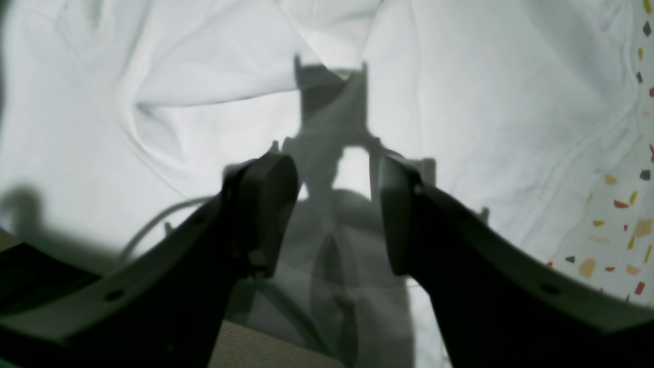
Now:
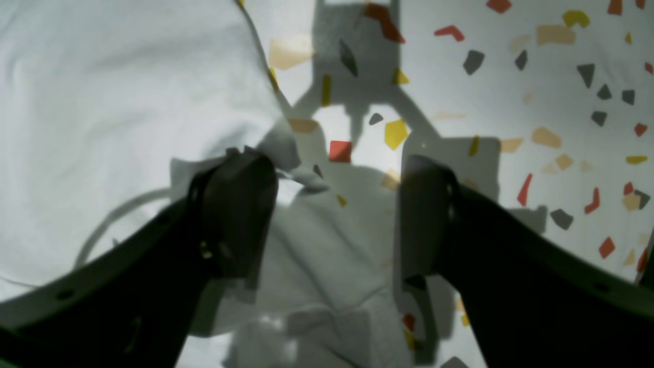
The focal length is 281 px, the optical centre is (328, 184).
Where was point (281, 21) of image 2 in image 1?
out of view
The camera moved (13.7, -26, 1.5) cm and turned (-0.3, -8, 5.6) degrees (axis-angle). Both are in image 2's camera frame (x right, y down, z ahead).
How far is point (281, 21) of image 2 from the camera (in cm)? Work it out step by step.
Match in image 1: out of view, so can't triangulate
Depth by eye ≈ 12.8 cm
